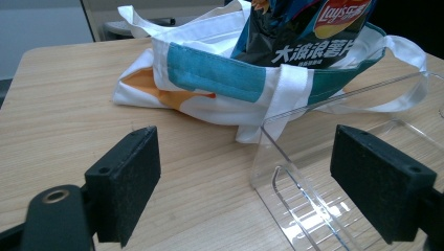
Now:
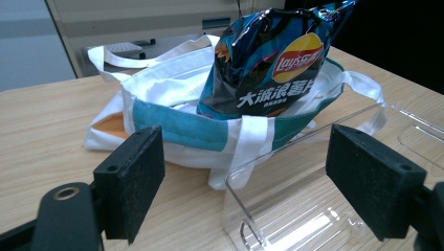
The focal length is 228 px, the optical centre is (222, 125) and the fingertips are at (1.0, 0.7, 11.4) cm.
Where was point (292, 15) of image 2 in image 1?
out of view
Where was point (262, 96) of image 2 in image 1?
[298, 53]
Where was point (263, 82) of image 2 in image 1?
[303, 33]
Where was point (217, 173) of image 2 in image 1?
[246, 129]
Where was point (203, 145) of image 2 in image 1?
[237, 94]
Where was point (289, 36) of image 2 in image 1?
out of view
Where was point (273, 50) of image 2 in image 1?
out of view
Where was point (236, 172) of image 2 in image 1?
[272, 119]
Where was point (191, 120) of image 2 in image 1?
[227, 65]
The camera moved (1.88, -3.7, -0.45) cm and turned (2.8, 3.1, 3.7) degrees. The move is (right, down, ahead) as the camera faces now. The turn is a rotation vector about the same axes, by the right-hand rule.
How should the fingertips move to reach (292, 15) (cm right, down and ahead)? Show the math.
Same point in image 1: out of view, so can't triangulate
Depth by eye ≈ 19.0 cm
Right of the camera = (x − centre x) × depth / focal length = (292 − 222) × 19.0 / 228 = 5.8 cm
Down from the camera = (y − centre y) × depth / focal length = (15 − 125) × 19.0 / 228 = -9.2 cm
Offset = (right, down, depth) − fingertips = (5.8, -9.2, 19.0) − (1.0, 0.7, 11.4) = (4.8, -9.9, 7.6) cm
Between the fingers? no
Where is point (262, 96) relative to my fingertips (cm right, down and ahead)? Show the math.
Same point in image 1: (298, 53)
Lens distortion: small
Corrected for the turn = (298, 53) rotated by (-2.8, -3.1, -3.7) degrees = (279, 62)
Disparity in y = 62 − 96 = -34 px
Pixels from centre = 62 − 125 = -63 px
Depth = (focal length × move down − pixels from centre × move ahead) / disparity = (228 × (-3.7) − (-63) × (-0.45)) / (-34) = (-843.6 − 28.35) / (-34) = -871.95 / (-34) = 25.6 cm
Right of the camera = (x − centre x) × depth / focal length = (262 − 222) × 25.6 / 228 = 4.5 cm
Down from the camera = (y − centre y) × depth / focal length = (96 − 125) × 25.6 / 228 = -3.3 cm
Offset = (right, down, depth) − fingertips = (4.5, -3.3, 25.6) − (1.0, 0.7, 11.4) = (3.5, -4.0, 14.2) cm
Between the fingers? no
